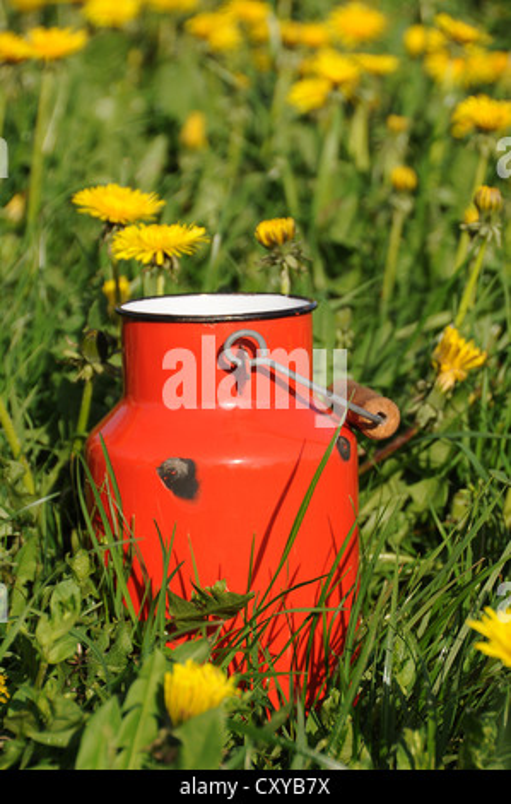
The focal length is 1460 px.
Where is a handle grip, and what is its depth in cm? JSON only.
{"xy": [373, 407], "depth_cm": 76.6}
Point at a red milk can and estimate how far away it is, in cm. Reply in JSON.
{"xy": [236, 469], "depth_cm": 71.5}
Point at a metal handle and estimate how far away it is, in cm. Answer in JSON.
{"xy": [289, 373], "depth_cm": 72.8}
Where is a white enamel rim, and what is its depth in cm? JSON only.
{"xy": [216, 307], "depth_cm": 79.9}
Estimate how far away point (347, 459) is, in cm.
75.3
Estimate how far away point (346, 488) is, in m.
0.75
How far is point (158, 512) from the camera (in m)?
0.73
